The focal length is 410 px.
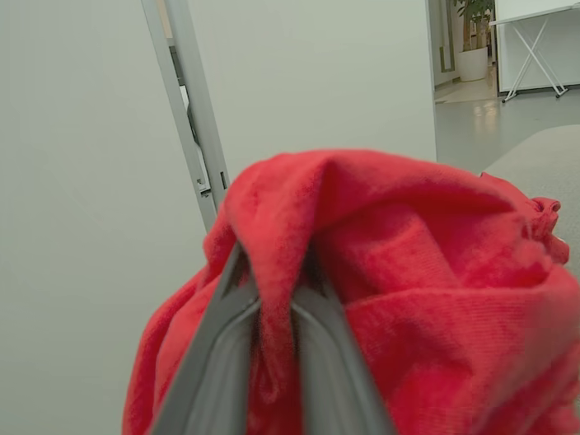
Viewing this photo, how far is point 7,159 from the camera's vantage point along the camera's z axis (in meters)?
0.511

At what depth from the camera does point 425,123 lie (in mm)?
1371

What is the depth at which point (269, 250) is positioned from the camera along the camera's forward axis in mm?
85

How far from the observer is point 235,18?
30.02 inches

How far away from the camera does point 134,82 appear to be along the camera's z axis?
0.636 meters

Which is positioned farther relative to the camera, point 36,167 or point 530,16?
point 530,16

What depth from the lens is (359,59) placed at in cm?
107.3

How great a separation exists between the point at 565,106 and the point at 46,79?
3648mm

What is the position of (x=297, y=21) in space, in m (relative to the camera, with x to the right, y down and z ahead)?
(0.018, -0.431, 0.889)

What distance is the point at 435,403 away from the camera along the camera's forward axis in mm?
83

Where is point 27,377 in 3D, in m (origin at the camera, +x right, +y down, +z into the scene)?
(-0.375, 0.231, 0.547)

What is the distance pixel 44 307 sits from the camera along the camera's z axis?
55.9 cm

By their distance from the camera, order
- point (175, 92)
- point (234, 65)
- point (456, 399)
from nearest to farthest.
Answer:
point (456, 399) < point (175, 92) < point (234, 65)

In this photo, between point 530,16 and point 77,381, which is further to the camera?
point 530,16

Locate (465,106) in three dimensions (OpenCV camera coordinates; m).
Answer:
(1.676, -1.063, 3.977)

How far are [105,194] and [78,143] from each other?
85 mm

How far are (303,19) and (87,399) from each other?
859mm

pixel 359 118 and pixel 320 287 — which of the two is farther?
pixel 359 118

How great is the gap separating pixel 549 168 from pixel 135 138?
789mm

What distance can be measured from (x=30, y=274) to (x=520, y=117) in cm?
348.0

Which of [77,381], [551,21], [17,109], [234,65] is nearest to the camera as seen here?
[17,109]

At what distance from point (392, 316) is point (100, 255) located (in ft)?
2.029

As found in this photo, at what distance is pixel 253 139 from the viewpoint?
0.831 meters
